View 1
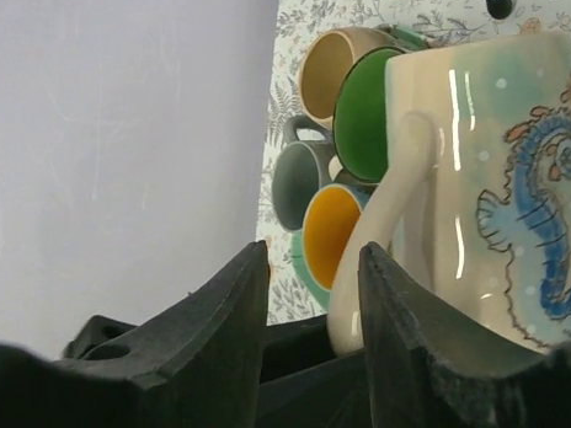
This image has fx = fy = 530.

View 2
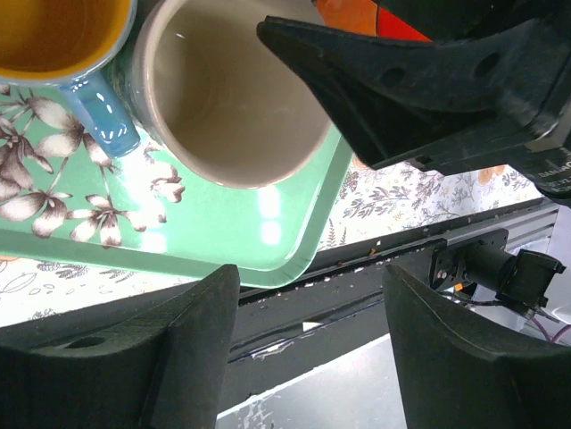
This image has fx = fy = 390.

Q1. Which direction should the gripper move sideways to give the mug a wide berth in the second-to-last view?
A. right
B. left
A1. B. left

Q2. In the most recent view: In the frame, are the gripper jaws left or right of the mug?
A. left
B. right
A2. B. right

